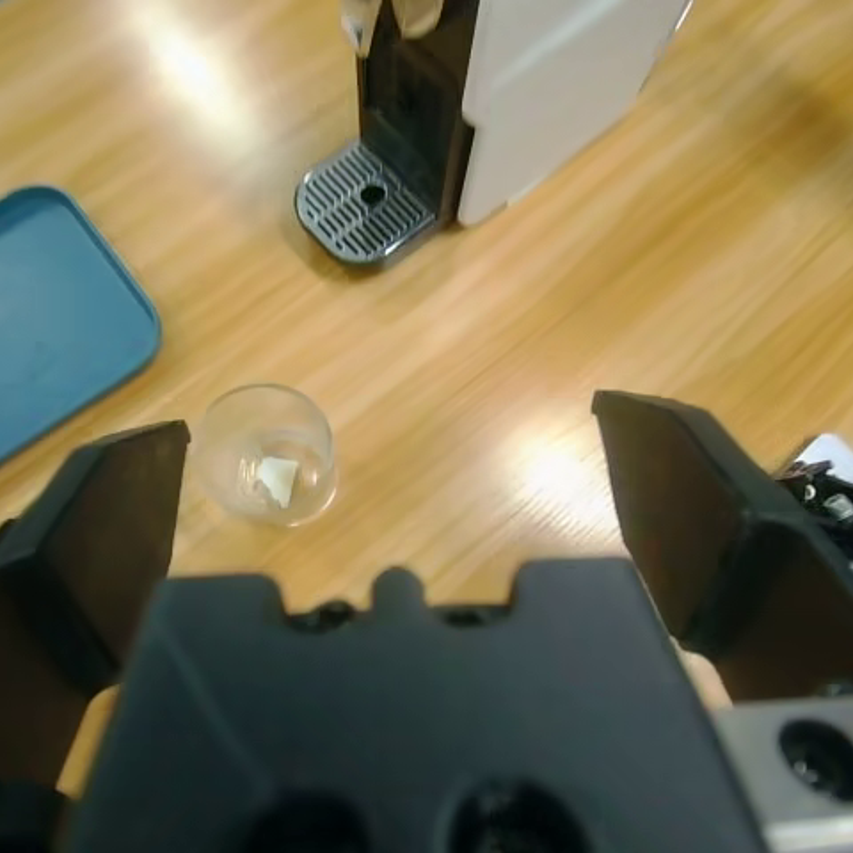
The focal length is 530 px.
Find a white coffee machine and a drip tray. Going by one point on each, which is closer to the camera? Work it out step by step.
White coffee machine: at (480, 93), depth ≈ 26.8 cm
Drip tray: at (354, 205), depth ≈ 36.5 cm
Comparison: 26.8 < 36.5
Closer: white coffee machine
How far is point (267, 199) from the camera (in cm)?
39.1
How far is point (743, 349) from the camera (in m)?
0.376
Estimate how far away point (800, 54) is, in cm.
43.7
